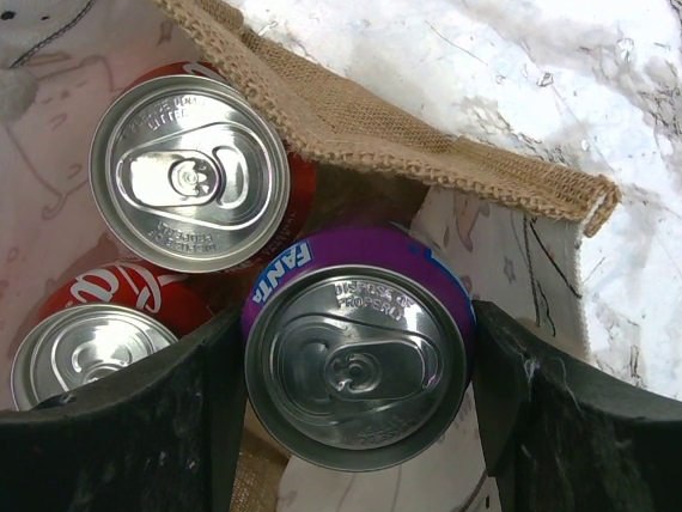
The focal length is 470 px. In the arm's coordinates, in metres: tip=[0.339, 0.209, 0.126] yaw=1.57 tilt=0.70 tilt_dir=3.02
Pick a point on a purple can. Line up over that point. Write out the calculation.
Purple can: at (354, 381)
Where the gripper would land: (363, 308)
Offset right in the image ≈ -0.005 m
Offset up in the image ≈ -0.007 m
Image right, in the arm's axes = (cos(yaw), sin(yaw)) = (cos(1.57), sin(1.57)) = (0.001, 1.000)
Image up, in the arm's axes = (-sin(yaw), cos(yaw)) = (-1.000, 0.001)
Move = offset right × image right + offset up × image up = -0.005 × (0.001, 1.000) + (-0.007) × (-1.000, 0.001) = (0.007, -0.005) m
Target = tip + move = (0.339, 0.209) + (0.007, -0.005) = (0.346, 0.204) m
Length of the move = √(0.007² + (-0.005)²) = 0.009 m
Already lined up (within 0.02 m)? 0.009 < 0.02, so yes
